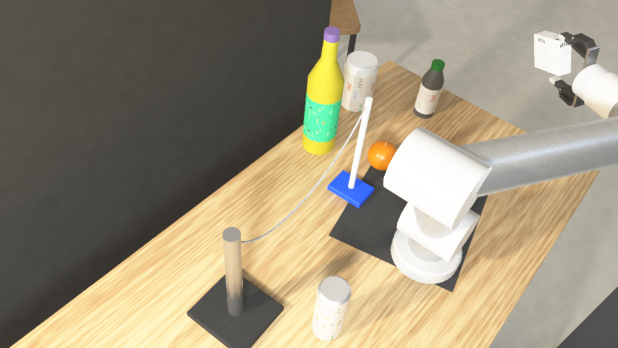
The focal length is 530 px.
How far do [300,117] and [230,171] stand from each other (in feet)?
1.037

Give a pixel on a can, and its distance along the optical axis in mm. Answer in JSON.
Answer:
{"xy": [330, 307], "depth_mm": 822}

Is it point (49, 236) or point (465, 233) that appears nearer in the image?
point (465, 233)

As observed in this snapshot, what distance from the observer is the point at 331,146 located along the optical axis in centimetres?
120.5

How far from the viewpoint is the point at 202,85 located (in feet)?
4.117

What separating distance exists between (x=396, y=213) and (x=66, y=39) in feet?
2.307

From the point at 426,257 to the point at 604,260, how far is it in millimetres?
1430

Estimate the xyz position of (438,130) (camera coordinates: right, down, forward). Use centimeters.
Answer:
(31.5, -10.7, 129.6)

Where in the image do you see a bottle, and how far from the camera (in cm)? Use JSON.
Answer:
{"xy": [430, 90], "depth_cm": 125.5}

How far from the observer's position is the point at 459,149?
2.355 ft

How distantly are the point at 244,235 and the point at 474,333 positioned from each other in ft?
1.515

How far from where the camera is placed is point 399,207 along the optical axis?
44.15 inches

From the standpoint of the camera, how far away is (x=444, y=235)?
0.899 metres

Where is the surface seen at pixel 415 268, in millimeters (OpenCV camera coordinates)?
(197, 174, 982)

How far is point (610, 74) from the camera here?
964mm

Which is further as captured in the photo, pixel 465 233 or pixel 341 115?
pixel 341 115

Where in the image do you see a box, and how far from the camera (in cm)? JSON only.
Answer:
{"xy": [552, 53], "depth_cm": 107.7}

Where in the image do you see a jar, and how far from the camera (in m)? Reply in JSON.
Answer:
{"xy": [359, 79], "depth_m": 1.236}

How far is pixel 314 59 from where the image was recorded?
5.272ft

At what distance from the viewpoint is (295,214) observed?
3.579 feet

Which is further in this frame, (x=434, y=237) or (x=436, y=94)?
(x=436, y=94)
